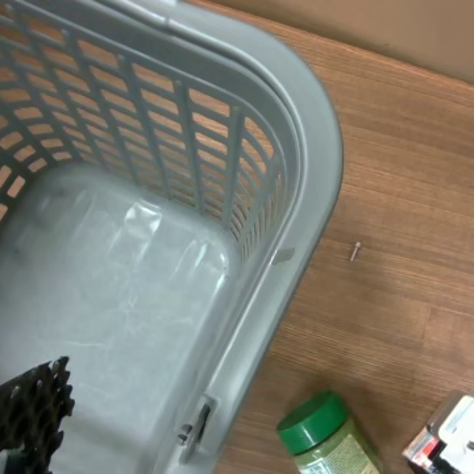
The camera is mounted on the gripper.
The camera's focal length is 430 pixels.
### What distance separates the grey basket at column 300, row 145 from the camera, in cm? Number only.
18.9

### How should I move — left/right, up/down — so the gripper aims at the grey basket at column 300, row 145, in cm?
1.2 right, 2.6 up

